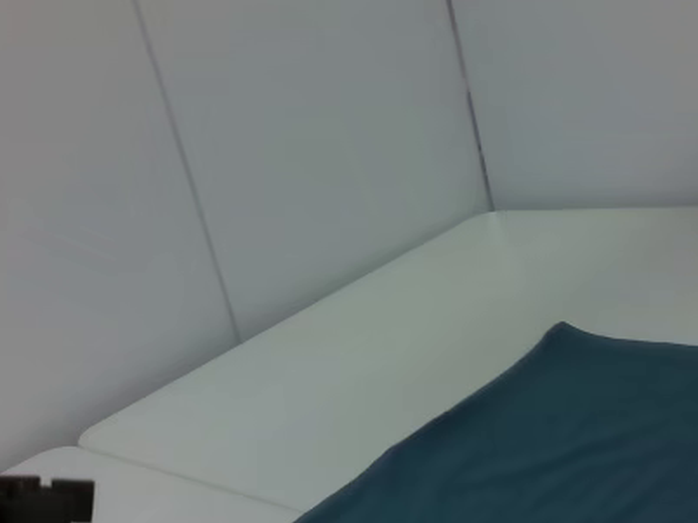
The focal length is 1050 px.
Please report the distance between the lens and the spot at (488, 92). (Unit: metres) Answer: 1.208 m.
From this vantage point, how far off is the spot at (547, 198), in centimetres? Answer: 119.9 cm.
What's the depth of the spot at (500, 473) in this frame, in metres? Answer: 0.644 m.
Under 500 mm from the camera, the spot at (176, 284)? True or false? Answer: False.
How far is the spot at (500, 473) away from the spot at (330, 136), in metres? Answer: 0.551 m.
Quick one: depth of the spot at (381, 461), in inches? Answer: 27.5 in.
